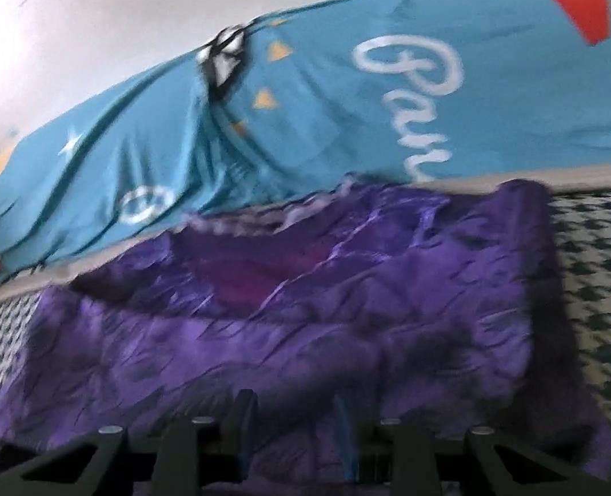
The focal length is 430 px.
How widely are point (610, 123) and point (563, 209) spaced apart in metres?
0.10

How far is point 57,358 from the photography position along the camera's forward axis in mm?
287

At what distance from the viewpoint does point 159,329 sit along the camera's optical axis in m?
0.27

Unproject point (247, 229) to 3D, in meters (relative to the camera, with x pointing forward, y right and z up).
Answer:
(0.345, -0.047, 0.015)

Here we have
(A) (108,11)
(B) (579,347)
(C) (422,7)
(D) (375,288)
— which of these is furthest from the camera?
(A) (108,11)

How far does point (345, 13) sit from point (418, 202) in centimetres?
17.4

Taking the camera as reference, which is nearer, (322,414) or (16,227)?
(322,414)

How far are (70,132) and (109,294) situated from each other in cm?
20.1

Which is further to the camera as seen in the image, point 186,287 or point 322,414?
point 186,287

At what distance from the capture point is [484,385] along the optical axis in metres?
0.17

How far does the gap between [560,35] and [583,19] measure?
31mm

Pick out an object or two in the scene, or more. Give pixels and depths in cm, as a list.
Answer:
- garment (289,317): 24.9 cm

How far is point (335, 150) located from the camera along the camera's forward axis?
1.162 feet

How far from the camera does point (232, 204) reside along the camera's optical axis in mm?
390

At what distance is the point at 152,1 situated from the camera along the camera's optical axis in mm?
394

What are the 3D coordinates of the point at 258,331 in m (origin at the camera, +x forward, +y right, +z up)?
(0.237, -0.027, -0.047)

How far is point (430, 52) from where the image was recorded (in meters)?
0.30

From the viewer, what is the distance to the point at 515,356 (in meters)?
0.17
